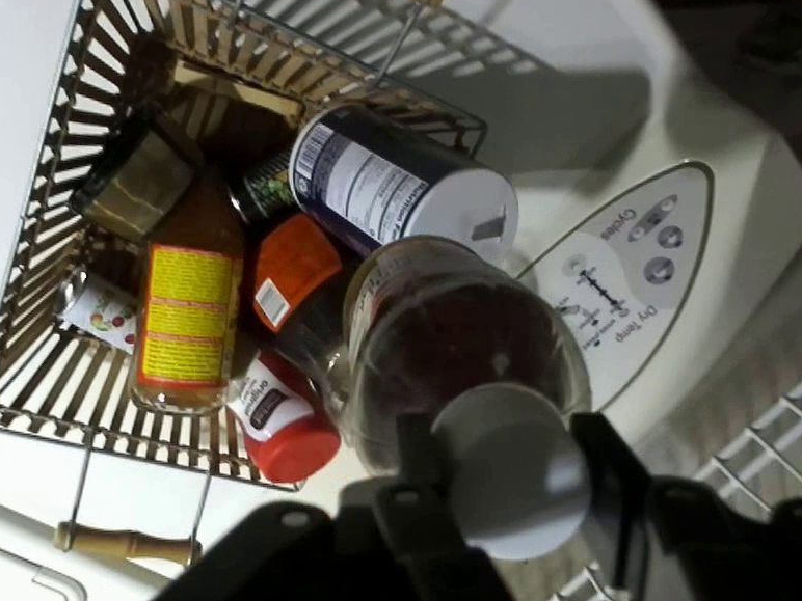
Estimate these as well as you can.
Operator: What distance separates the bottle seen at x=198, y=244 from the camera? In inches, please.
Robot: About 20 in
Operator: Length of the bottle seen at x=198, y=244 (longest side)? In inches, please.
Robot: About 7 in
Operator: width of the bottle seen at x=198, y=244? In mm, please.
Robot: About 62 mm
